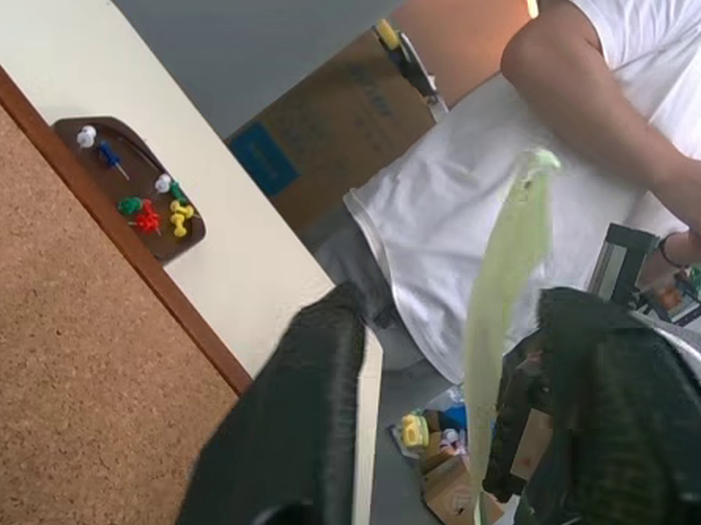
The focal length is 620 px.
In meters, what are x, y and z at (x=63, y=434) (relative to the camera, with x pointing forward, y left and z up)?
(0.209, 0.093, -0.056)

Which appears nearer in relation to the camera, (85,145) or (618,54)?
(85,145)

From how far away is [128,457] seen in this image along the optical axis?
0.227 metres

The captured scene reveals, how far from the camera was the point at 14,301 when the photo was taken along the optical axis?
0.226 meters

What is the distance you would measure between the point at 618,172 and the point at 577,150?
0.056m

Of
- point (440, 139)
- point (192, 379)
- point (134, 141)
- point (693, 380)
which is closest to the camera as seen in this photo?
point (693, 380)

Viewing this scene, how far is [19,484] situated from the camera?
0.607 ft

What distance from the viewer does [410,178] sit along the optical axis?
809 millimetres

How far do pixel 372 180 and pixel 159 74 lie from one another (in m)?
0.354

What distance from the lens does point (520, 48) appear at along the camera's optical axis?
746 mm

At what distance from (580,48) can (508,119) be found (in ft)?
0.391

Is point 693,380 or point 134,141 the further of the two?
point 134,141

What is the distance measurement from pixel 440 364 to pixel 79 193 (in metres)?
0.633

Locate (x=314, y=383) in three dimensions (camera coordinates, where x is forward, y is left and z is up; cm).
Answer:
(7.6, 0.4, -1.5)

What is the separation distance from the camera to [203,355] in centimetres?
31.1

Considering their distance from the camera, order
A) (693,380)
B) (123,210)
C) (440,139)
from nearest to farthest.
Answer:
(693,380) → (123,210) → (440,139)

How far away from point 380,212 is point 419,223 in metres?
0.056

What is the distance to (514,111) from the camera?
2.517ft

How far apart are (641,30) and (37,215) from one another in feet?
2.443

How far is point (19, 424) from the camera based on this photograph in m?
0.198

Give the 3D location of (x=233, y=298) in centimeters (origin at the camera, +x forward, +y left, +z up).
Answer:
(40.0, 7.3, -2.3)

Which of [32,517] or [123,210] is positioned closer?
[32,517]

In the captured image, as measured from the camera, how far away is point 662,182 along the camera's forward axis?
0.695m
